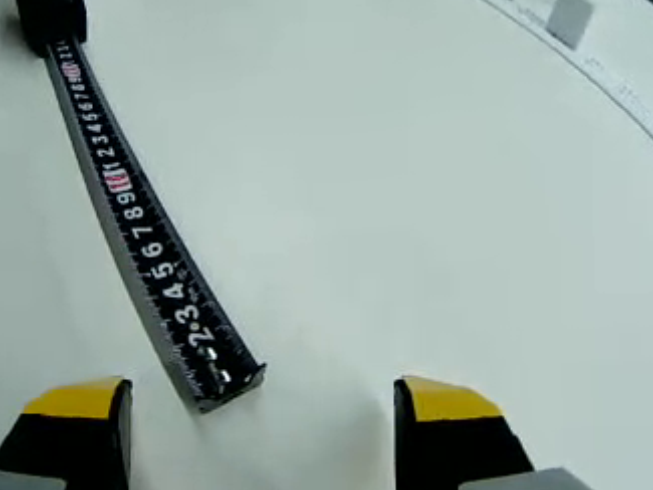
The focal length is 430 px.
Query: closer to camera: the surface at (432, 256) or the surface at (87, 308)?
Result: surface at (87, 308)
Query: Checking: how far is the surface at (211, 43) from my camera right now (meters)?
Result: 0.242
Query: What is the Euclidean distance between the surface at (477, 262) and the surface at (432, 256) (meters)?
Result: 0.023
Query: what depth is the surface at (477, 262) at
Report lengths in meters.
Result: 0.189
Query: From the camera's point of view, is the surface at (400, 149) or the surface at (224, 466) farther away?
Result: surface at (400, 149)
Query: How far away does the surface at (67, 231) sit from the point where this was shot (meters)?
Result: 0.159
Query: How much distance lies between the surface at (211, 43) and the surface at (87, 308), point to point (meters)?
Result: 0.184
